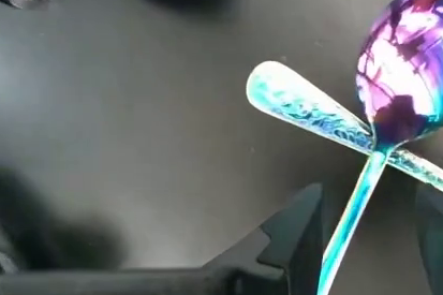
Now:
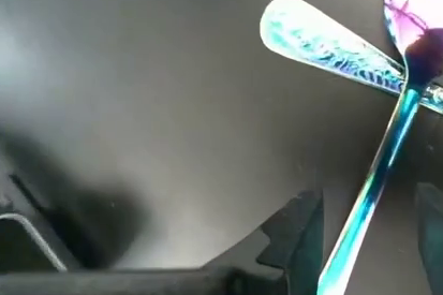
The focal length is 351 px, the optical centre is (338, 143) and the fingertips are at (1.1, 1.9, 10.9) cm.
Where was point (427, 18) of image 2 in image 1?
[394, 88]
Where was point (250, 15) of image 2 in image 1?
[237, 75]
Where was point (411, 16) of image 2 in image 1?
[381, 86]
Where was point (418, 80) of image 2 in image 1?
[385, 142]
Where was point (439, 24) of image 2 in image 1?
[404, 92]
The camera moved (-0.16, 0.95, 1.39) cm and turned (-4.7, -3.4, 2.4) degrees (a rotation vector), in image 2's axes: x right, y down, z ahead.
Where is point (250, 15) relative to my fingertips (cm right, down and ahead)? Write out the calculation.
In image 1: (237, 75)
Lens distortion: small
Without the rotation = (237, 75) rotated by (4.7, 3.4, -2.4) degrees = (254, 50)
Parallax in y = 50 - 15 = 35 px
Pixels from centre = 50 - 143 = -93 px
Depth = (focal length · move down - pixels from centre · move ahead) / parallax = (351 · 0.95 - (-93) · 1.39) / 35 = (333.45 - (-129.27)) / 35 = 462.72 / 35 = 13.2 cm
Right of the camera = (x - centre x) · depth / focal length = (250 - 338) · 13.2 / 351 = -3.3 cm
Down from the camera = (y - centre y) · depth / focal length = (15 - 143) · 13.2 / 351 = -4.8 cm
From the fingertips = (right, down, depth) - fingertips = (-3.3, -4.8, 13.2) - (1.1, 1.9, 10.9) = (-4.4, -6.7, 2.3) cm
Would the fingertips close on that exact spot? no
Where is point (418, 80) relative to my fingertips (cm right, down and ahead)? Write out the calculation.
In image 1: (385, 142)
Lens distortion: small
Without the rotation = (385, 142) rotated by (4.7, 3.4, -2.4) degrees = (406, 111)
Parallax in y = 111 - 80 = 31 px
Pixels from centre = 111 - 143 = -32 px
Depth = (focal length · move down - pixels from centre · move ahead) / parallax = (351 · 0.95 - (-32) · 1.39) / 31 = (333.45 - (-44.48)) / 31 = 377.93 / 31 = 12.2 cm
Right of the camera = (x - centre x) · depth / focal length = (418 - 338) · 12.2 / 351 = 2.8 cm
Down from the camera = (y - centre y) · depth / focal length = (80 - 143) · 12.2 / 351 = -2.2 cm
From the fingertips = (right, down, depth) - fingertips = (2.8, -2.2, 12.2) - (1.1, 1.9, 10.9) = (1.7, -4.1, 1.3) cm
Would the fingertips close on that exact spot? no
